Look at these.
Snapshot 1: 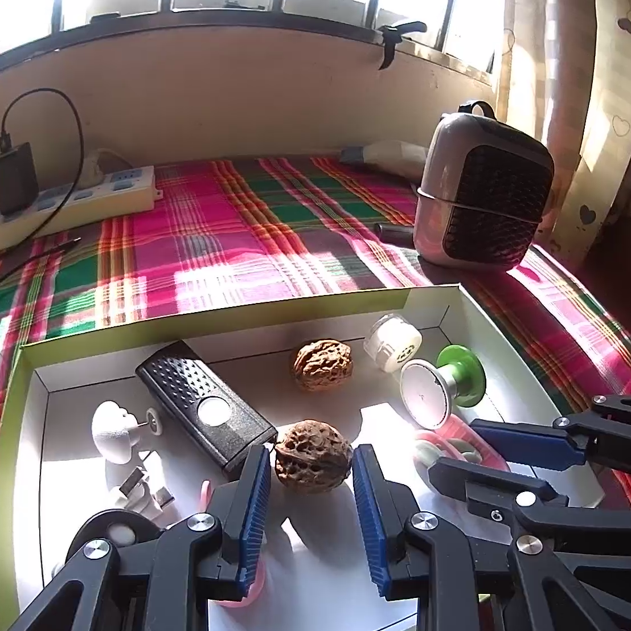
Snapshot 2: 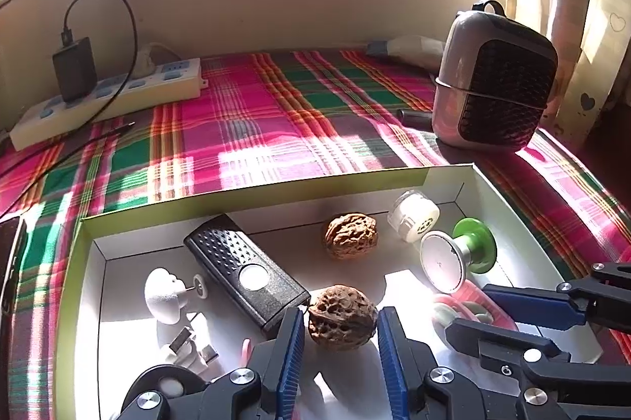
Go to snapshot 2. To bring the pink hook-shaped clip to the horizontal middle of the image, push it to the left.
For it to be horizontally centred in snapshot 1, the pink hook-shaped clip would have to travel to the left.
